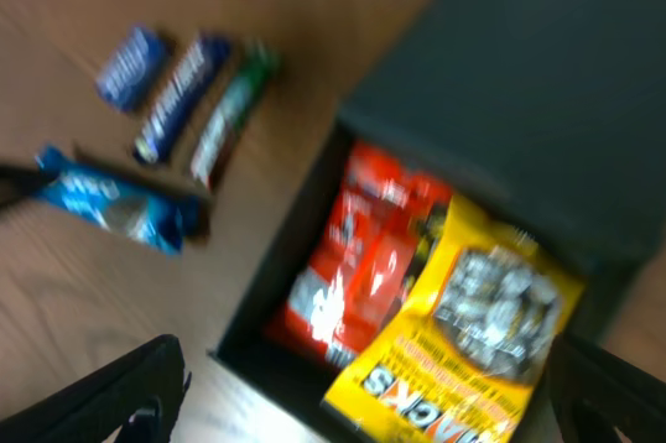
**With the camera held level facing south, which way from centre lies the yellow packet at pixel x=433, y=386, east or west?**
west

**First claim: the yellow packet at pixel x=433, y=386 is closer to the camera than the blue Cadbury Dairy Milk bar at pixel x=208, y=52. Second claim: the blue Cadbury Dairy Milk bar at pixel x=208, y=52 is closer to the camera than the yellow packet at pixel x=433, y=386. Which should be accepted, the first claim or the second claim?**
the first claim

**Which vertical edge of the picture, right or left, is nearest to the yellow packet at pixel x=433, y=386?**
right

